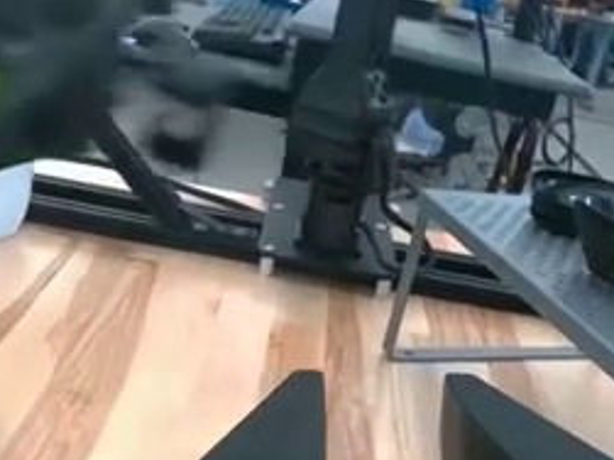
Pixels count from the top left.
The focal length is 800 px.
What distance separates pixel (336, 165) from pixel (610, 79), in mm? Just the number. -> 4437
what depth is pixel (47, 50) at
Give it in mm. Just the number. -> 333
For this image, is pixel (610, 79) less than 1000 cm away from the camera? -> Yes.
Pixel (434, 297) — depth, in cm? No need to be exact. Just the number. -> 73
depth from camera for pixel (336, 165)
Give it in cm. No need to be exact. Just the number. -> 70
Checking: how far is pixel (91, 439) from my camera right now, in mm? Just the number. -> 454
